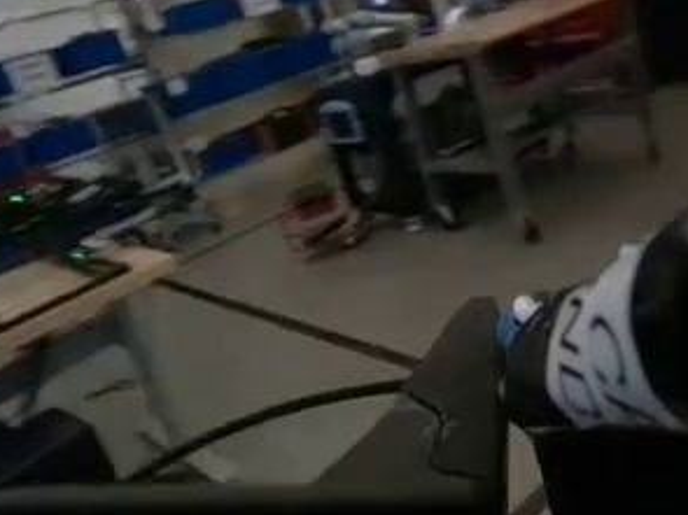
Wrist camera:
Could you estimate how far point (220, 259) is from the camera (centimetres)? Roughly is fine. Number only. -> 474
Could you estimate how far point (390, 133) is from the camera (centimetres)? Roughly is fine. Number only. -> 397
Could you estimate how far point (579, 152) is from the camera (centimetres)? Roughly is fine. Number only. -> 434
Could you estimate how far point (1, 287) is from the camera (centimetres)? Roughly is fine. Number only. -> 248
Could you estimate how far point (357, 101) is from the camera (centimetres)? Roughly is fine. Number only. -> 390
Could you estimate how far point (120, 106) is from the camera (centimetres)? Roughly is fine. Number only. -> 536
